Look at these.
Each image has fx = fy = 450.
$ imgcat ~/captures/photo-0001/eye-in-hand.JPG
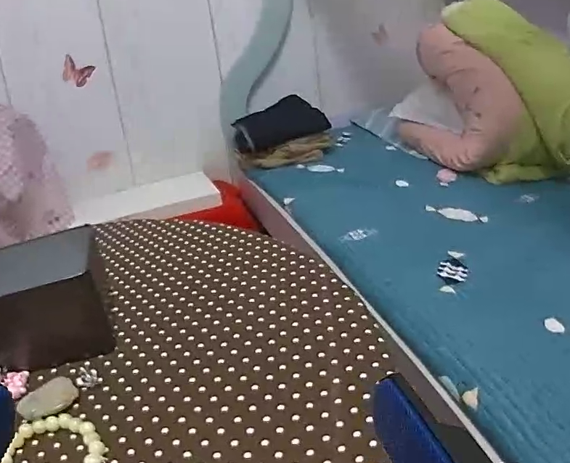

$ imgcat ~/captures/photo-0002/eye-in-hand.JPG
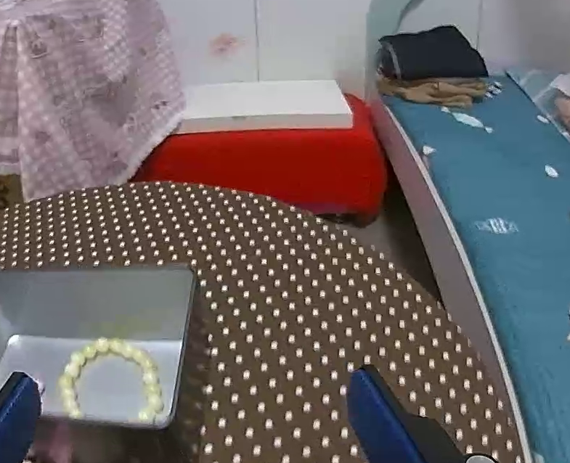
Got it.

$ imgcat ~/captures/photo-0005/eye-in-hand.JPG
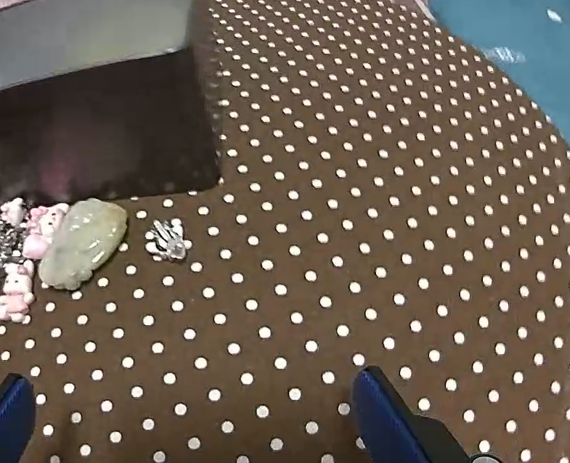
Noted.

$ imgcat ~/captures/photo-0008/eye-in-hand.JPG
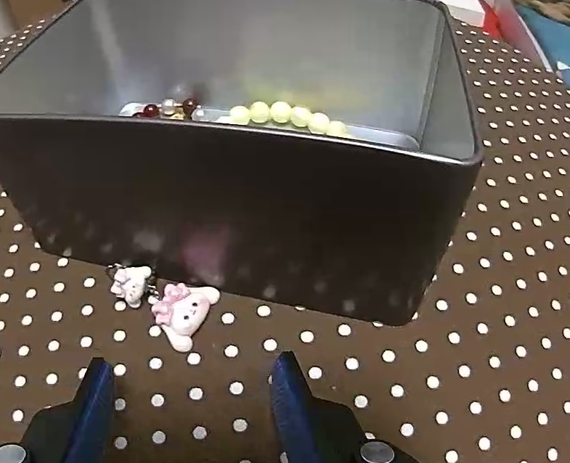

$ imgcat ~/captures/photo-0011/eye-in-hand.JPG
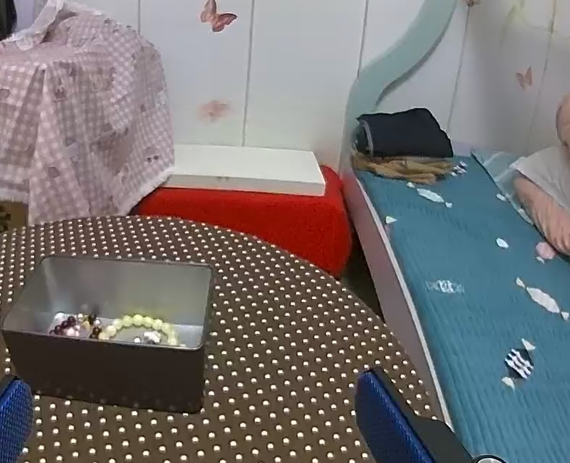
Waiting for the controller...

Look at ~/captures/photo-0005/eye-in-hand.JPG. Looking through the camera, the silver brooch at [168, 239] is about 6.6 inches away.
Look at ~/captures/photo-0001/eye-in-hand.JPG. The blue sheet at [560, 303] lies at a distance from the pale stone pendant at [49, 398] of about 33.0 inches.
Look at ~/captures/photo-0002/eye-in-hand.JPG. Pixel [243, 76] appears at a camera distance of 60.0 inches.
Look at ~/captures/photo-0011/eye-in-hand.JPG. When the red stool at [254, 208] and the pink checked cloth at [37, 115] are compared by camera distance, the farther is the red stool.
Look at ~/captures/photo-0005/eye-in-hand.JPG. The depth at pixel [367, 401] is 4.2 inches.
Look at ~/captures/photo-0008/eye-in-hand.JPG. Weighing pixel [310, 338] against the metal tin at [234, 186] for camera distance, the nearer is the metal tin at [234, 186].
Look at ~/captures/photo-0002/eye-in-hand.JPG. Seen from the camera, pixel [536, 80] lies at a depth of 54.2 inches.
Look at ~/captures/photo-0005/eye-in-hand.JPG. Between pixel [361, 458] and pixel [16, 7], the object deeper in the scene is pixel [16, 7].
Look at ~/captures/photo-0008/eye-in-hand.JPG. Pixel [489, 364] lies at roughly 5.2 inches from the camera.
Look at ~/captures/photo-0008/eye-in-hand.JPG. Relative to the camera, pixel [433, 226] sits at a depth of 4.1 inches.
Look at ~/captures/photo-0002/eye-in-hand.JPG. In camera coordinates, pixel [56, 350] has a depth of 10.2 inches.
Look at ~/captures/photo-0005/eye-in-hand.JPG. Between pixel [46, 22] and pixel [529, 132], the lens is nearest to pixel [46, 22].
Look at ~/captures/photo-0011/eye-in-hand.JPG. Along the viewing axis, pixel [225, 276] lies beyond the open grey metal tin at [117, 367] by 7.1 inches.
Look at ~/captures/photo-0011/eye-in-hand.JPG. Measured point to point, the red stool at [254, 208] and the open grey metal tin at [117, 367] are 46.2 inches apart.
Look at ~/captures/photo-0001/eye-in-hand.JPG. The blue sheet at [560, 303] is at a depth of 28.8 inches.
